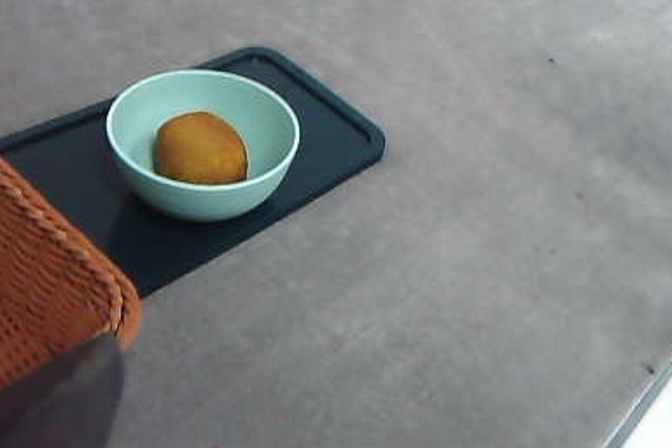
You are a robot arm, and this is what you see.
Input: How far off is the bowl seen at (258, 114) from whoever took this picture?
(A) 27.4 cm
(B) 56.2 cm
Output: B
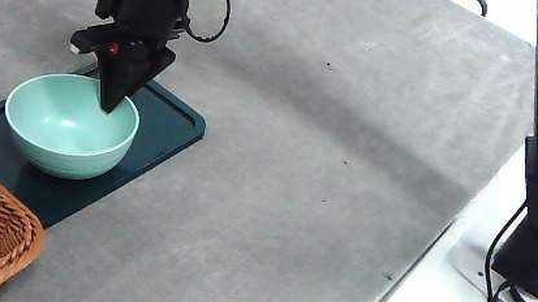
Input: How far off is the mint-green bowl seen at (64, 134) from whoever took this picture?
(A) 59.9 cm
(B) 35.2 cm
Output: A
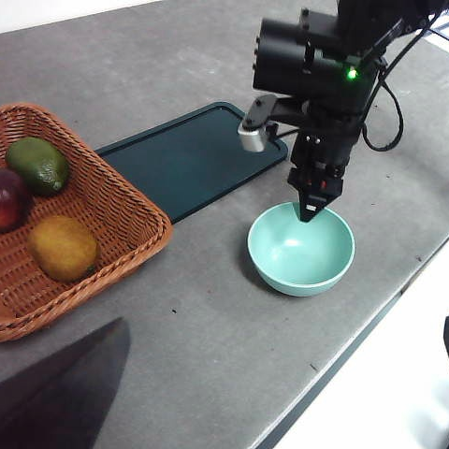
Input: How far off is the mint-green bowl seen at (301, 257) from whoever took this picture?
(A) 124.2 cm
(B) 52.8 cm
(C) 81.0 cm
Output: B
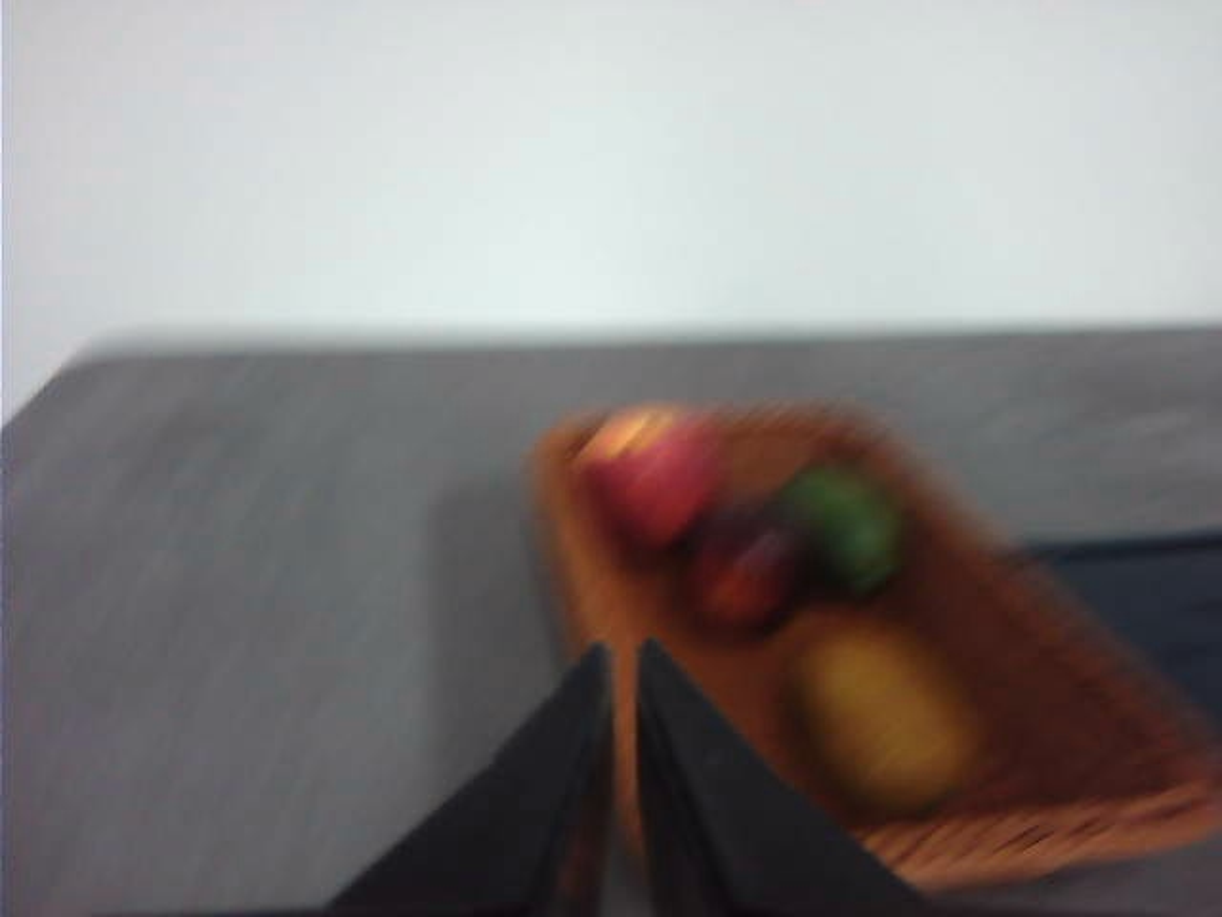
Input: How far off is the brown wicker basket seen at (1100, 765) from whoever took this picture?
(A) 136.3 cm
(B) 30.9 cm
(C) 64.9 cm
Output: B
